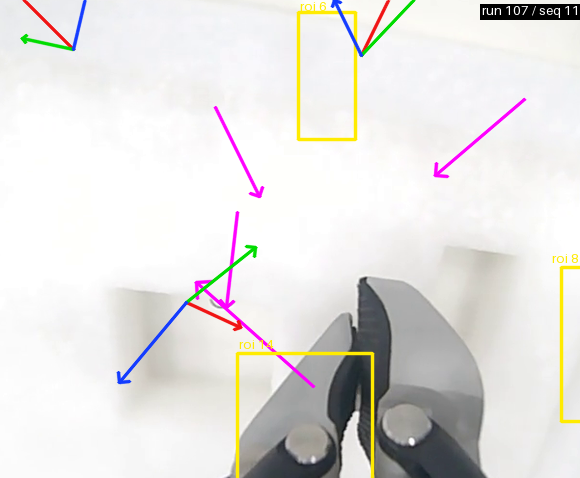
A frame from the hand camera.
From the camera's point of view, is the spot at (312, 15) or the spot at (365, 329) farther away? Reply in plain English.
The spot at (312, 15) is the more distant one.

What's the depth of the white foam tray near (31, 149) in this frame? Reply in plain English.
It's roughly 14 cm from the lens.

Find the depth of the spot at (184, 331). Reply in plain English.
Around 17 cm.

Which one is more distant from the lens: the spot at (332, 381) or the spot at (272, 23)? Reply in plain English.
The farther one is the spot at (272, 23).

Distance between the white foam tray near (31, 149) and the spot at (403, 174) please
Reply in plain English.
10 cm

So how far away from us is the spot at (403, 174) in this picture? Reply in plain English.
The depth is 13 cm.

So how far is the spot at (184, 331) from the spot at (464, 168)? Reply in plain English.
Roughly 11 cm.

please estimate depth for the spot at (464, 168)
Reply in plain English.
13 cm from the camera.

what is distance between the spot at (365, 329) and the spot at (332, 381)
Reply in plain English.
My estimate is 2 cm.

